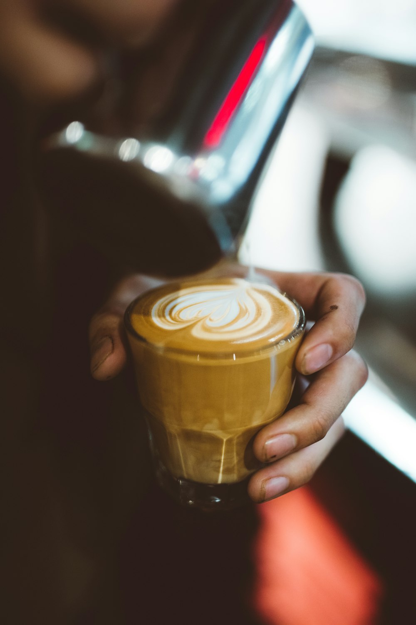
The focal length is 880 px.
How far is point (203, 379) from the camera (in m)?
0.400
